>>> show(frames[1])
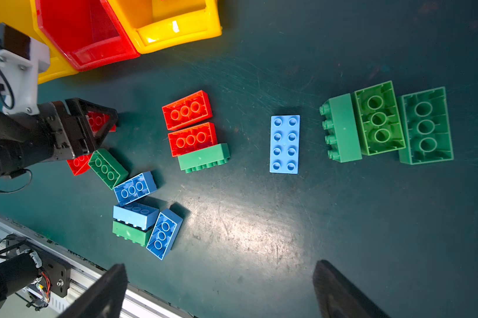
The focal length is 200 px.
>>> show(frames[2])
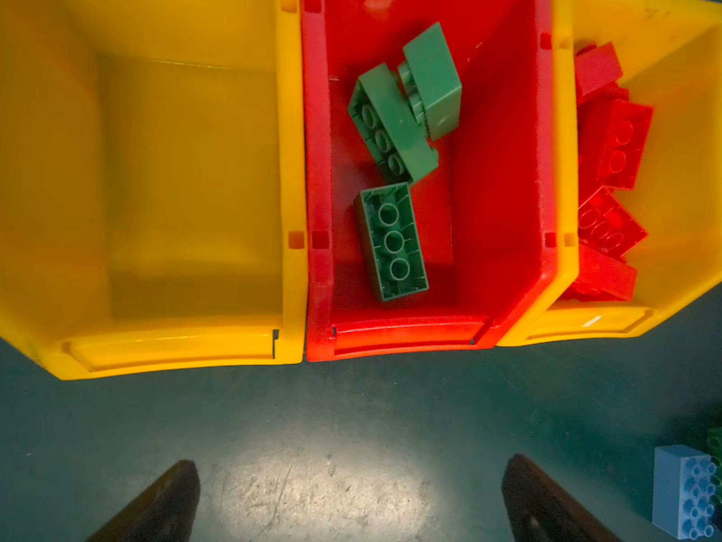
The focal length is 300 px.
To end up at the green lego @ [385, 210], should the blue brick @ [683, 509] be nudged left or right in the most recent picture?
left

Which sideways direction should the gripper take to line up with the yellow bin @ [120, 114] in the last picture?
left

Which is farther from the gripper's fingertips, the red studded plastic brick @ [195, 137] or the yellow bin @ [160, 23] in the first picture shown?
the yellow bin

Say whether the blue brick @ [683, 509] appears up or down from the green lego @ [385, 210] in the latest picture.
down

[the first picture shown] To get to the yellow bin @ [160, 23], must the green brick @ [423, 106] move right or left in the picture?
left

